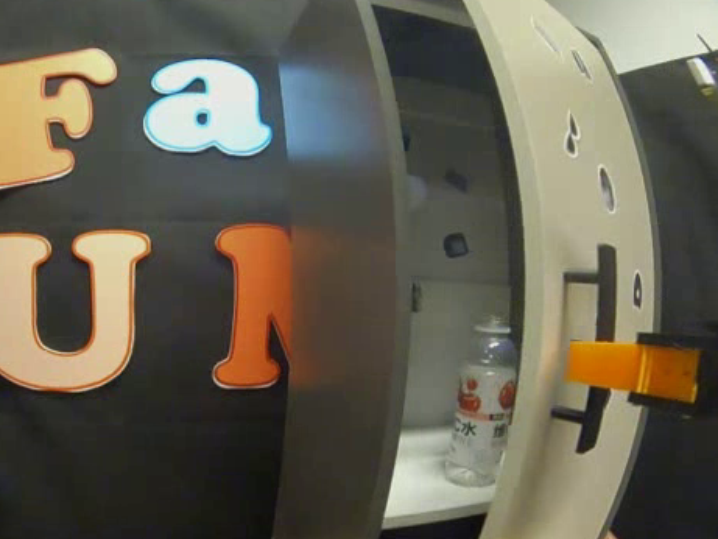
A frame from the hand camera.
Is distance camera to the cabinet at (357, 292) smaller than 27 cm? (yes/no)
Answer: No.
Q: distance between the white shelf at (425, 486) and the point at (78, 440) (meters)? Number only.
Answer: 0.615
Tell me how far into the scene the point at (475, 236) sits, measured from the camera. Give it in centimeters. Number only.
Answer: 85.0
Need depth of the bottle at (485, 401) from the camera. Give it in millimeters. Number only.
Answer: 544
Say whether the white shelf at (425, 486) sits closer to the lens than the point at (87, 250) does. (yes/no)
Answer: Yes.
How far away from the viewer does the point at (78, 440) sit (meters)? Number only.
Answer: 0.726
